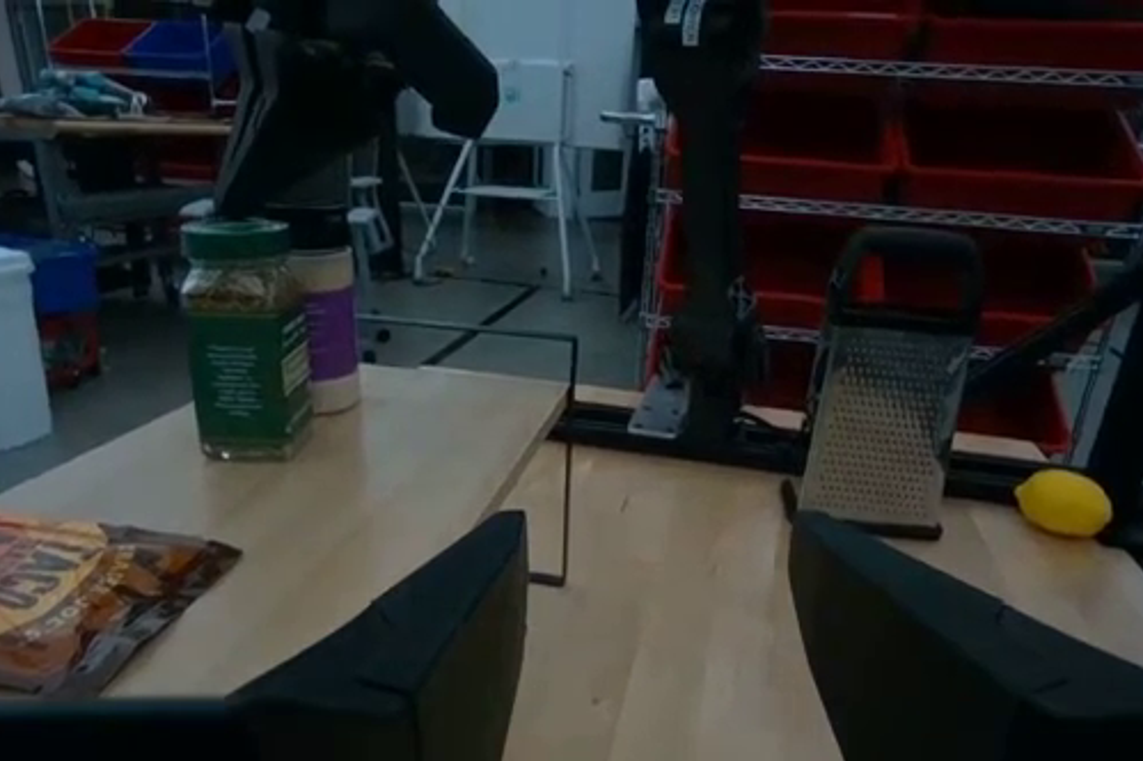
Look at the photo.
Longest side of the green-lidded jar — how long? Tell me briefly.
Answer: Around 4.4 in long.
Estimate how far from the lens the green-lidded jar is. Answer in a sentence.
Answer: The camera is 13.0 in from the green-lidded jar.
